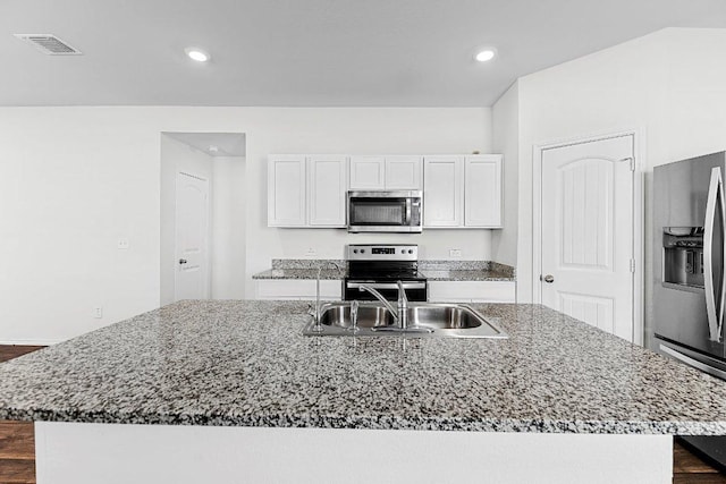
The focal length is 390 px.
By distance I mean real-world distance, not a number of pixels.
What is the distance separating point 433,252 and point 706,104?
2.41m

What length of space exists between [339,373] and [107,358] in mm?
689

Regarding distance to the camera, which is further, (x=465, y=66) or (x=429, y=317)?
(x=465, y=66)

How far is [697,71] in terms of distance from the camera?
2689mm

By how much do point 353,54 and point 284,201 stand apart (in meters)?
1.51

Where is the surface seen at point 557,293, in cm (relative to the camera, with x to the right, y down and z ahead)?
(158, 41, 318)

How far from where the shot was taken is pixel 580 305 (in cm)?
304

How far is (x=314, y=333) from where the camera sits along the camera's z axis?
138 centimetres

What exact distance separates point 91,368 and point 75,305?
4.00 metres

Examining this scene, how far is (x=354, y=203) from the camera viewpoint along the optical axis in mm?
3785

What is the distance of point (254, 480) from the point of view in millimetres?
934

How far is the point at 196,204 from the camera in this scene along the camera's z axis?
196 inches

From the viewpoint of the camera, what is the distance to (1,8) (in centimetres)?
239

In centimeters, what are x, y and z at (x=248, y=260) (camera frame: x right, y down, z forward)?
(-122, 19, 420)

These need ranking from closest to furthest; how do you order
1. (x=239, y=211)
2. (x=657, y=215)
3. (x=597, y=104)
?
1. (x=657, y=215)
2. (x=597, y=104)
3. (x=239, y=211)

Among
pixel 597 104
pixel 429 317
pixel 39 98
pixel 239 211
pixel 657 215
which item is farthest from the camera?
pixel 239 211

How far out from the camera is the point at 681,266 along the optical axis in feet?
7.50

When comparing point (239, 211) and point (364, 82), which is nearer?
point (364, 82)

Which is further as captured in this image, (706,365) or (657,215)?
(657,215)

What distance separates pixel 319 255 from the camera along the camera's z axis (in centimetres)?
420

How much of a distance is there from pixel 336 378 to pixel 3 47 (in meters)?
3.69

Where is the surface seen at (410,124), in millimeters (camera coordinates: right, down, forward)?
(500, -1254, 4168)

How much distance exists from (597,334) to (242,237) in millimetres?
4705
